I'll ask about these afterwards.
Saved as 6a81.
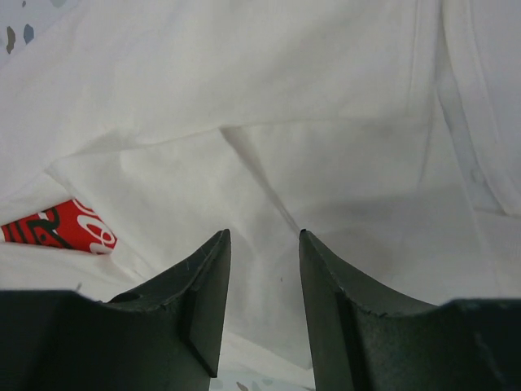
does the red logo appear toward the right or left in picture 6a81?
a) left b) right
a
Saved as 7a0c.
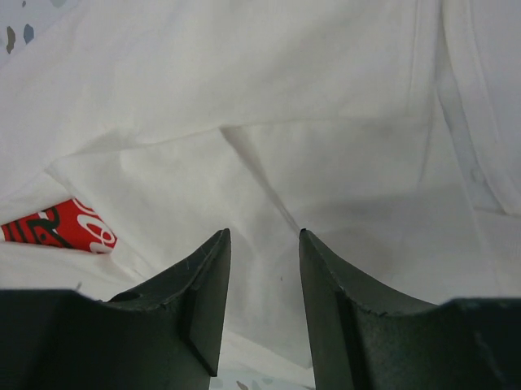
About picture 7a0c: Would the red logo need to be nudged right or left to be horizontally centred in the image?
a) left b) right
b
